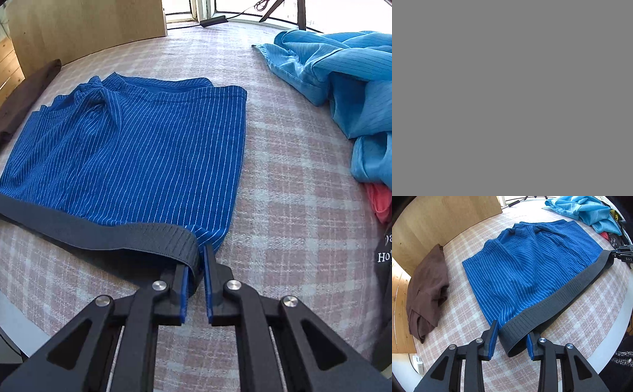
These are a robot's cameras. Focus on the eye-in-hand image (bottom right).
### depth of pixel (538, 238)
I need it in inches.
7.2 in

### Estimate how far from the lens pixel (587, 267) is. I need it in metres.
0.141 m

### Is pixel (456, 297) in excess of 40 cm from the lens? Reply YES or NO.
NO

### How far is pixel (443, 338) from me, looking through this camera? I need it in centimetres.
15.6 cm

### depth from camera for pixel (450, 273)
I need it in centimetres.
20.7 cm

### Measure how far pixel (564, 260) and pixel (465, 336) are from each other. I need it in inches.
9.8 in

